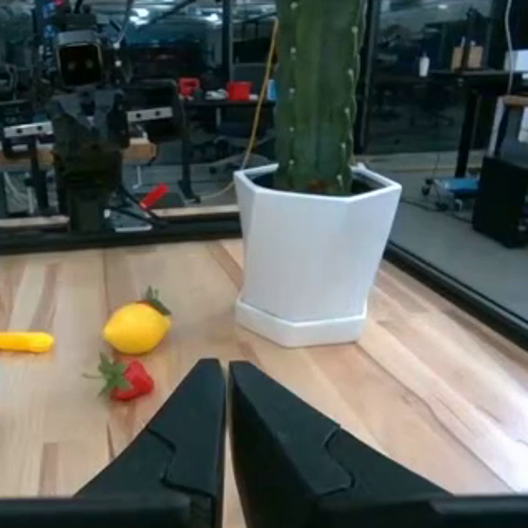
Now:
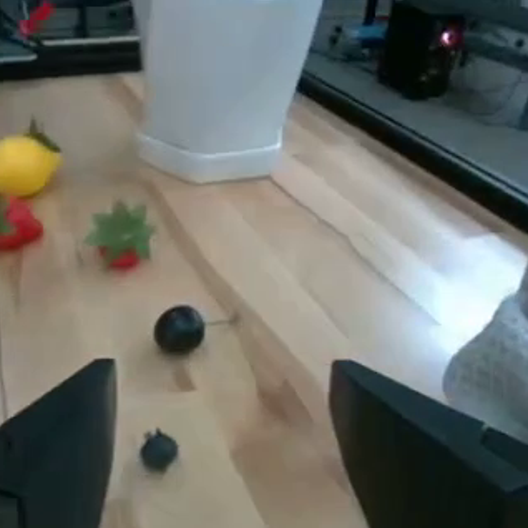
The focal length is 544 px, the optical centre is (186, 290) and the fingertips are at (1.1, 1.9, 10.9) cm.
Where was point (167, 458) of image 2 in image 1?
out of view
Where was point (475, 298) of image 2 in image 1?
out of view
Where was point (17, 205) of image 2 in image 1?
[134, 363]
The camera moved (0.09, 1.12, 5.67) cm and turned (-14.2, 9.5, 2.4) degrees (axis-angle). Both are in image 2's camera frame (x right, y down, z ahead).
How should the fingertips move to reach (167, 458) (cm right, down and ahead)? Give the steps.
In image 1: out of view, so can't triangulate
Estimated depth ≈ 21.8 cm
Right of the camera = (x − centre x) × depth ÷ focal length = (167 − 186) × 21.8 ÷ 544 = -0.8 cm
Down from the camera = (y − centre y) × depth ÷ focal length = (458 − 290) × 21.8 ÷ 544 = 6.7 cm
From the fingertips = (right, down, depth) − fingertips = (-0.8, 6.7, 21.8) − (1.1, 1.9, 10.9) = (-1.9, 4.8, 10.9) cm
Between the fingers? no
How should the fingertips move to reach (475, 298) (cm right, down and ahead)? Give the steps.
In image 1: out of view, so can't triangulate
Estimated depth ≈ 32.2 cm
Right of the camera ≈ 17.3 cm
Down from the camera ≈ 0.5 cm
From the fingertips = (right, down, depth) − fingertips = (17.3, 0.5, 32.2) − (1.1, 1.9, 10.9) = (16.2, -1.4, 21.3) cm
Between the fingers? no
